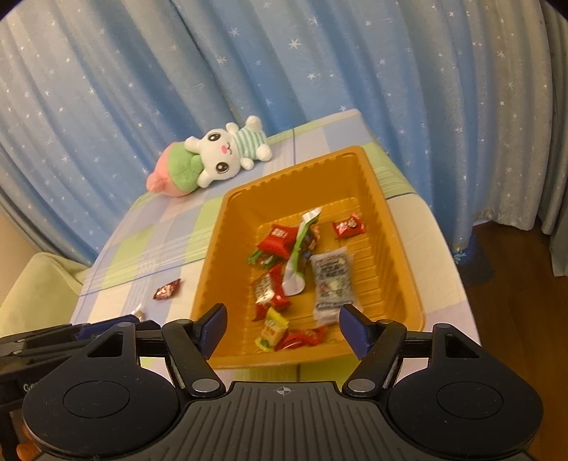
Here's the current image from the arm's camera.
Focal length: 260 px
Question: Depth reading at pixel (74, 249)?
Answer: Somewhere near 1166mm.

Question: Tell me how far into the scene pixel (334, 91) sits, measured from the camera.
Answer: 620mm, roughly.

Question: What's the z-distance of pixel (75, 200) from the camera?
Answer: About 980mm.

Question: Depth of pixel (316, 85) from the viewer?
Answer: Somewhere near 619mm.

Question: Estimate the true distance between pixel (75, 200) and pixel (98, 102).
Answer: It's about 578mm.

Question: Say whether pixel (215, 93) is located less than 280mm from the camera that shot this.
Answer: no

Question: What distance is pixel (98, 102) from the camera at?
Answer: Maybe 638mm.

Question: What depth does the camera see pixel (487, 121) at?
Answer: 665mm from the camera.

